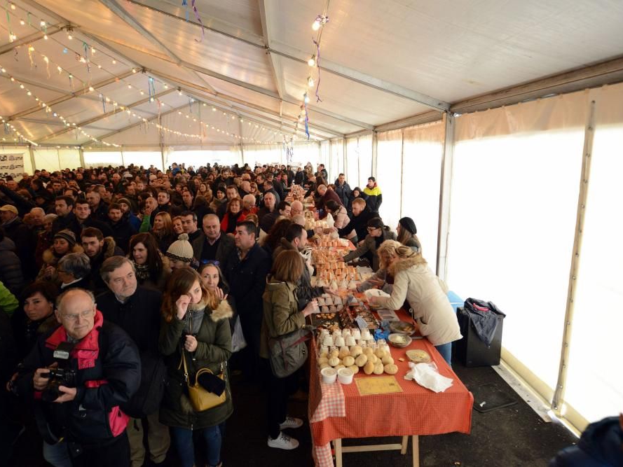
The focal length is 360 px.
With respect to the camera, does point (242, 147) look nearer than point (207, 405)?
No

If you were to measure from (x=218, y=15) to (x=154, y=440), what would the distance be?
4991 mm

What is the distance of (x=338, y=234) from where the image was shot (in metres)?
6.23

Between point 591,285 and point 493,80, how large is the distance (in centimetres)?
207

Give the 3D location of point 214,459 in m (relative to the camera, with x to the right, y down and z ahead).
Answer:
(-0.69, 1.63, 2.60)

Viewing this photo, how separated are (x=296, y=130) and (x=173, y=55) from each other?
34.2ft

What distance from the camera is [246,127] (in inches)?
955

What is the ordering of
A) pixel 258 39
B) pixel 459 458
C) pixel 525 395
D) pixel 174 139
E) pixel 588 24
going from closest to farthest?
1. pixel 588 24
2. pixel 459 458
3. pixel 525 395
4. pixel 258 39
5. pixel 174 139

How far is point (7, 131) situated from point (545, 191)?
18564mm

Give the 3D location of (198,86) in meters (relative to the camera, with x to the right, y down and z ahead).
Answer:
(-4.00, -5.22, 12.82)

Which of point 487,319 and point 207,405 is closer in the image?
point 207,405

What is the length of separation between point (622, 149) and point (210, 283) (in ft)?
9.56

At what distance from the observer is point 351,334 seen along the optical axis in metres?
2.86

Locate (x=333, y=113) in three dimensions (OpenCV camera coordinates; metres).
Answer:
(0.59, -3.14, 9.50)

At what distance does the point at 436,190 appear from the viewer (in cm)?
568

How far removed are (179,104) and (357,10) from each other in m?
21.2

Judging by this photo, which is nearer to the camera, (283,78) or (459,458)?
(459,458)

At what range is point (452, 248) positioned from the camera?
5201 millimetres

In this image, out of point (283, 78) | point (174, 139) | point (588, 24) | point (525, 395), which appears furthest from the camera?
point (174, 139)

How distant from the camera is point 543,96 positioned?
3262mm

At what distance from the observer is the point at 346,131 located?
13.1 m

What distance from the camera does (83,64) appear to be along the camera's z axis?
10501 millimetres

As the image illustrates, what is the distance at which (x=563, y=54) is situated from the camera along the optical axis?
2.54m
